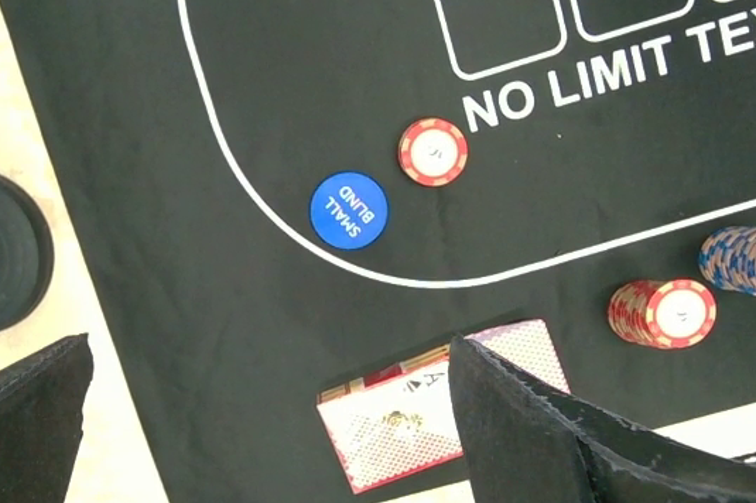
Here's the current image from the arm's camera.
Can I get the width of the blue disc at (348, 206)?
Just about 0.049 m.
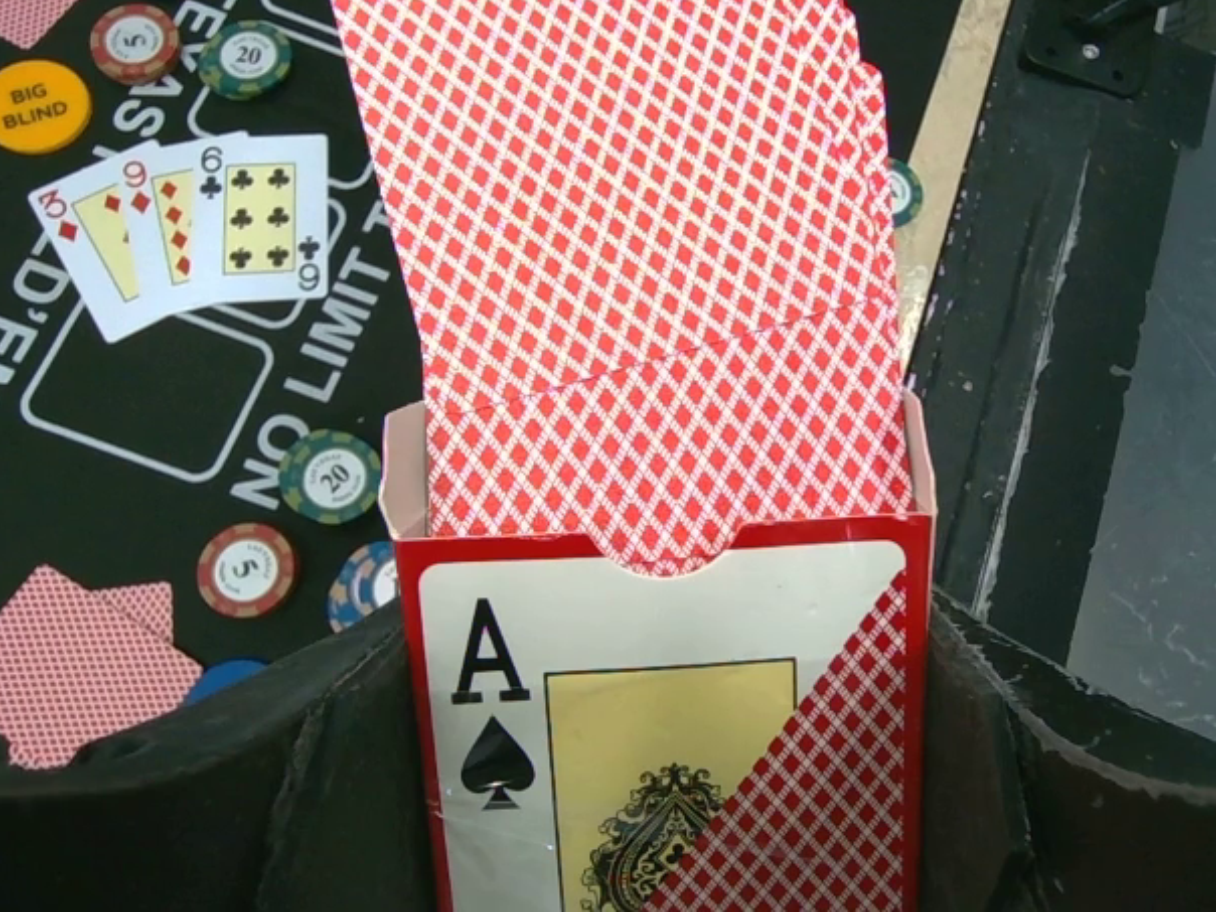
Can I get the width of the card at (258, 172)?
Just about 0.060 m.
